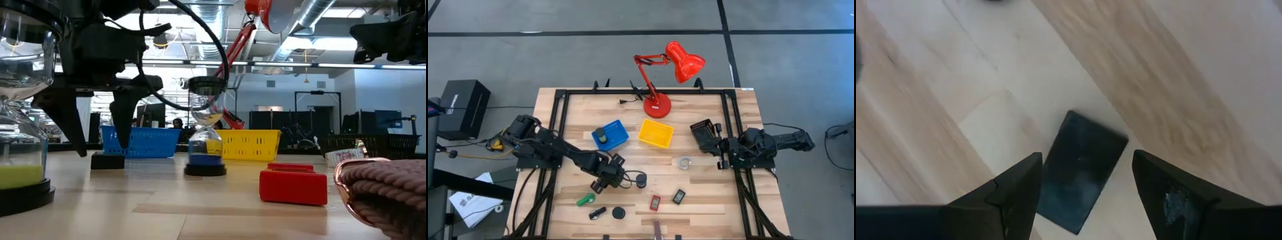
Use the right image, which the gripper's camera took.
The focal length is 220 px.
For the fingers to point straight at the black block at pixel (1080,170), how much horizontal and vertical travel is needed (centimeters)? left by 0.5 and down by 0.9
